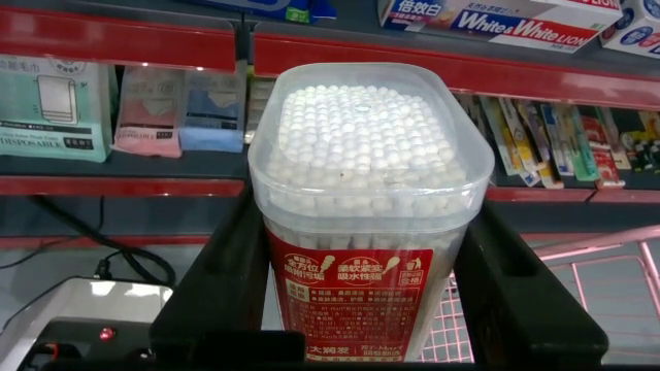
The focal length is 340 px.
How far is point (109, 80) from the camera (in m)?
0.63
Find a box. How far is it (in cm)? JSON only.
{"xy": [553, 25], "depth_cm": 33.1}
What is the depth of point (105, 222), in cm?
101.4
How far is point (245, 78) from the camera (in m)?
0.72
